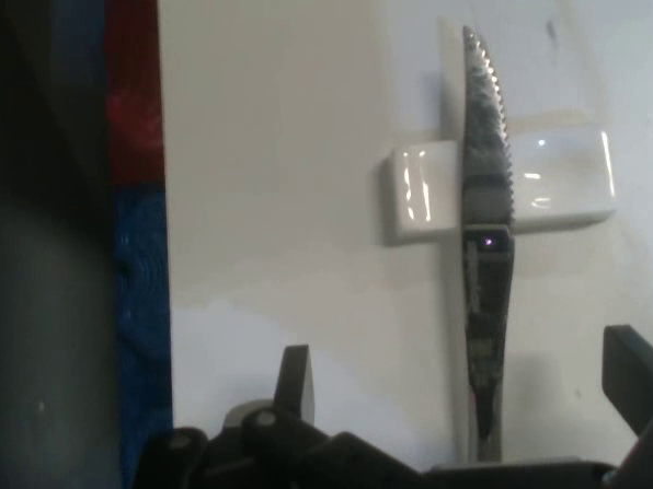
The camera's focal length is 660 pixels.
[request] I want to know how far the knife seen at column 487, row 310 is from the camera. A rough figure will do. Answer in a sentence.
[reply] The camera is 220 mm from the knife seen at column 487, row 310.
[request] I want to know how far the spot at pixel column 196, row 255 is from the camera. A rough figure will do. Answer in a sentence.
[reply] The camera is 247 mm from the spot at pixel column 196, row 255.
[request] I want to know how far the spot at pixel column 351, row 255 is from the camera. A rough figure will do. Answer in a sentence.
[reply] The camera is 240 mm from the spot at pixel column 351, row 255.
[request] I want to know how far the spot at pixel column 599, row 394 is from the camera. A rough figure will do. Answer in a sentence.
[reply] The camera is 225 mm from the spot at pixel column 599, row 394.
